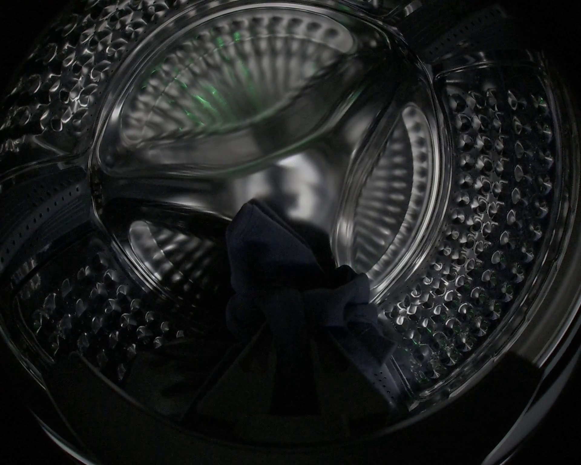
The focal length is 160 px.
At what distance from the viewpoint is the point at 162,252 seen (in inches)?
6.91

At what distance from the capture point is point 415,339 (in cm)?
16.9

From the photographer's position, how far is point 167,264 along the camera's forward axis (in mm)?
183

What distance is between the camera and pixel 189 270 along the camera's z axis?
0.627 ft

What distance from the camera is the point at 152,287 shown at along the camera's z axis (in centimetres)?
17.6

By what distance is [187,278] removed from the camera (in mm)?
199

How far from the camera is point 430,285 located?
0.627 feet
